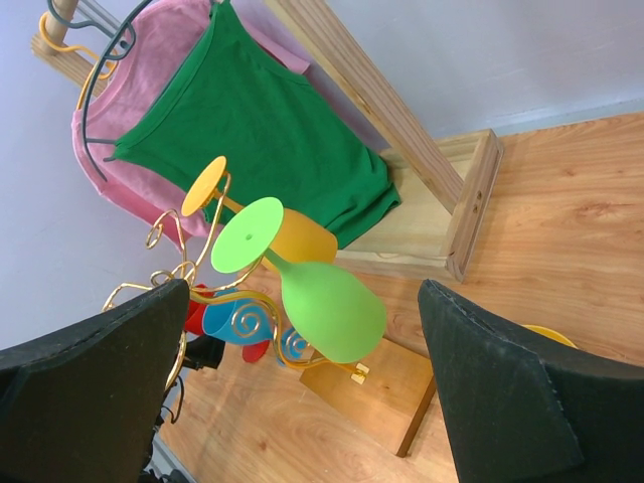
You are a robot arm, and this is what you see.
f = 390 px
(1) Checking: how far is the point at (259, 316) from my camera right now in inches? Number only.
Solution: 25.1
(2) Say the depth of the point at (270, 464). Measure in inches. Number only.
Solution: 23.9
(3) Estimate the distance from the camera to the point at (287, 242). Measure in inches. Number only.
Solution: 17.2
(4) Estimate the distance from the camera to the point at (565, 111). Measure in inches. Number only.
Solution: 22.8
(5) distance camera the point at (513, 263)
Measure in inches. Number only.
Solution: 20.0
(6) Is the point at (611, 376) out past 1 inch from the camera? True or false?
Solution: True
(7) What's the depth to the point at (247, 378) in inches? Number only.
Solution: 29.7
